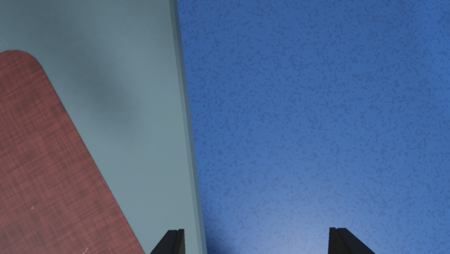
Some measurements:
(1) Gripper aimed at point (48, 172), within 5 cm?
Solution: no
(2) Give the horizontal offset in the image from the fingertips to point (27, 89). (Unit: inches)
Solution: left: 4.8 in
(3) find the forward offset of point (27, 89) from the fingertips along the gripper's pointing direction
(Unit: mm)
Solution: 67 mm
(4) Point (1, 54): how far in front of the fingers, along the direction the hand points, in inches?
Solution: 2.9 in
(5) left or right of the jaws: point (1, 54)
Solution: left
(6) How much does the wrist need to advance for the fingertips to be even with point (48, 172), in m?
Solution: 0.054 m
